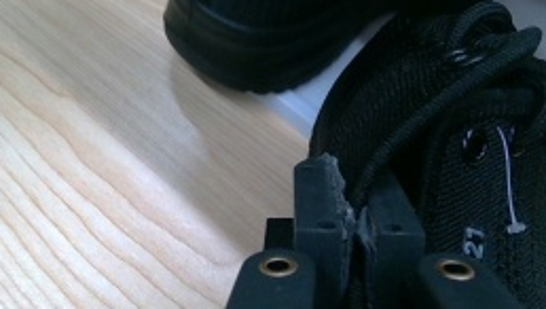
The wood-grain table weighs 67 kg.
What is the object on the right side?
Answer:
A black shoe with laces
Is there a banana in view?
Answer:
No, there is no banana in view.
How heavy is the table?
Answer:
67 kg
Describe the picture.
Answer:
A dark gripper is at a black laced shoe on a pale wood-grain surface, with another black shoe at the top.
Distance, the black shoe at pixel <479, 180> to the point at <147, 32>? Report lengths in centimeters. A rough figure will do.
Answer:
22
